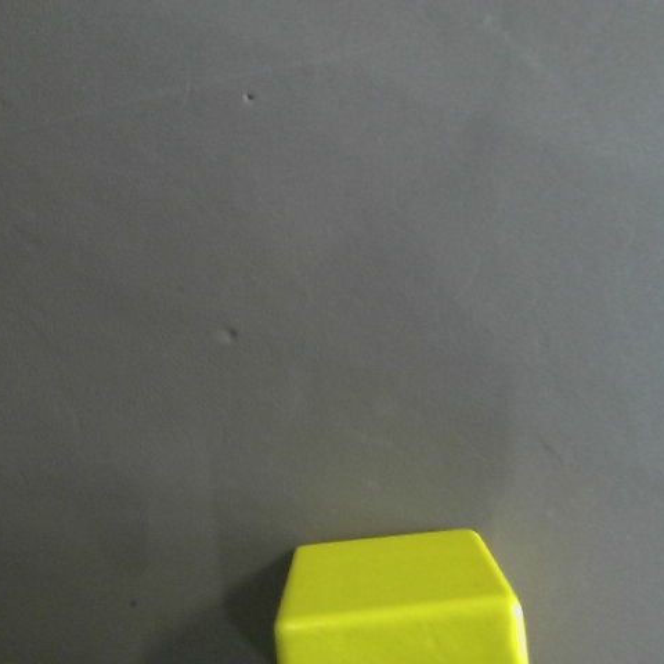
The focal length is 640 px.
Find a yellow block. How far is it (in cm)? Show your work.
Location: (426, 598)
Edges: (284, 596), (515, 596)
Span in pixels = 515 - 284 = 231 px
True span ≈ 5.0 cm
Distance = focal length × true span / span in pixels = 640 × 5.0 / 231 = 13.9 cm
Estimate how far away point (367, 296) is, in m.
0.176
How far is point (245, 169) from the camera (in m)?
0.177
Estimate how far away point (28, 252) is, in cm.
17.8
